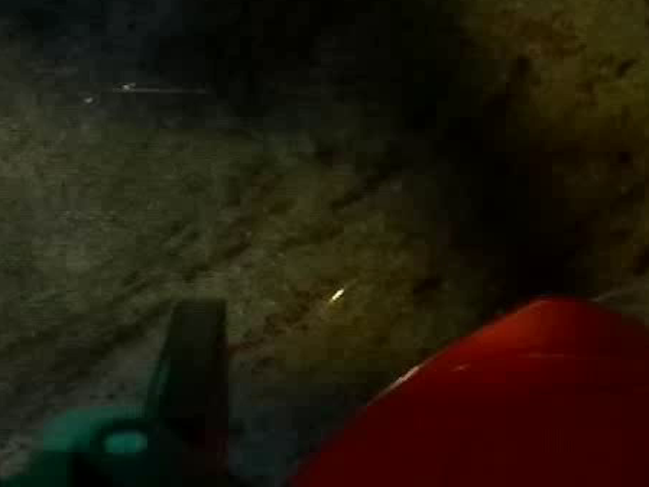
1. What distance is the spot at pixel (307, 23) from the camera at in mm?
447
2. How far into the scene is the spot at pixel (203, 75), counting from the camera in mm?
443
3. Please tell me the depth of the spot at pixel (26, 302) as seen from the camera. Answer in mm.
442
4. From this vantage point, how far off is the spot at pixel (466, 243) in mm?
471
5. How far into the scene is the spot at pixel (256, 283), counting from the camera in mm?
458
6. What distance is the spot at pixel (83, 250) from the camera at in mm?
444
7. If you stretched a string from the spot at pixel (83, 250) straight to the spot at pixel (101, 116), how long would it be in mm?
57
8. distance from camera to the spot at pixel (101, 116) in mm?
438
